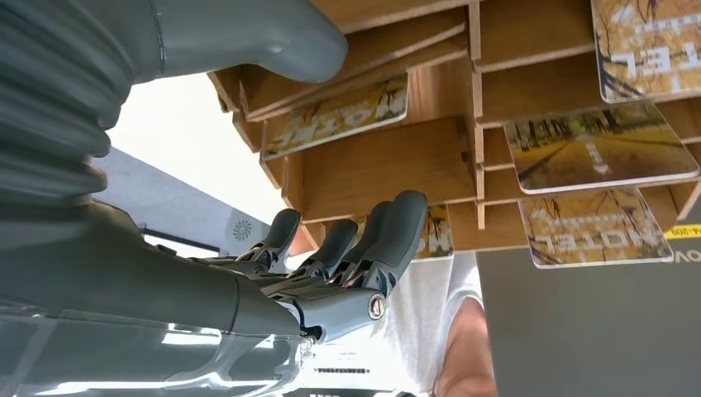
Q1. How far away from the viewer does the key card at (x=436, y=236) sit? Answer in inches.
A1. about 6.5 in

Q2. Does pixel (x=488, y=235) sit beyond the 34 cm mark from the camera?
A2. no

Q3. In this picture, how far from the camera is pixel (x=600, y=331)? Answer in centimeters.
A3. about 27.9 cm

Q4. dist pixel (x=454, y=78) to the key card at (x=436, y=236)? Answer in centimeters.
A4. about 7.5 cm

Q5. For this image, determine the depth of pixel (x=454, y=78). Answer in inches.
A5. about 6.7 in

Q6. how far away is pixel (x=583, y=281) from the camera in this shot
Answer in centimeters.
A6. about 29.9 cm

